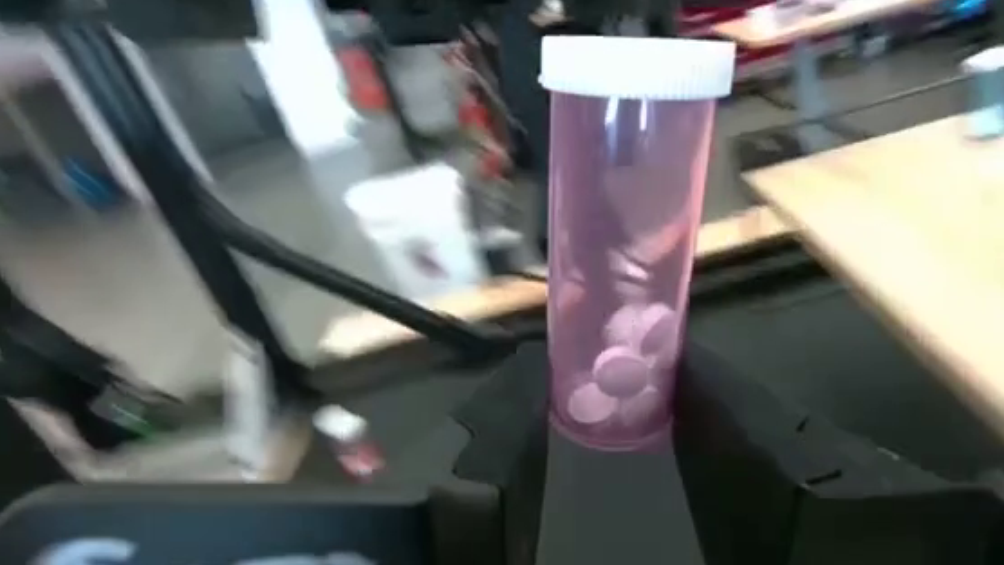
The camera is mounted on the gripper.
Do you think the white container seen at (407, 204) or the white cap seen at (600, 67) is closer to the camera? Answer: the white cap
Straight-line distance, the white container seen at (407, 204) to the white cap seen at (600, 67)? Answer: 2363 mm
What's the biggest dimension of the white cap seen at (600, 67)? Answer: 25 mm
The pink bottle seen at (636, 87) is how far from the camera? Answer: 73 mm
